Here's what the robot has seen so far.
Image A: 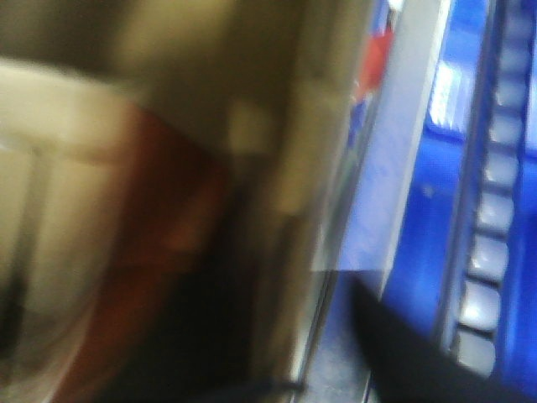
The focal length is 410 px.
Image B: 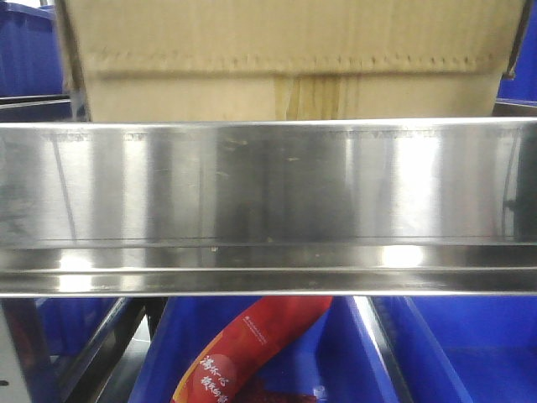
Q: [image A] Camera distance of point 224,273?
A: 10.1 cm.
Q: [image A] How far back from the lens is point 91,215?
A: 13.8 cm.
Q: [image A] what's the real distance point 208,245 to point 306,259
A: 4.8 cm.
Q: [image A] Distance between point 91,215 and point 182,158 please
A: 4.0 cm.
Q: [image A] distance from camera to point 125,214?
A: 14.6 cm.
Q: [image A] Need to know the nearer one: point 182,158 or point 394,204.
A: Point 182,158.
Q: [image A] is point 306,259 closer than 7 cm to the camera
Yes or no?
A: No.
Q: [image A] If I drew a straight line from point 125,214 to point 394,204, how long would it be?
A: 18.2 cm.
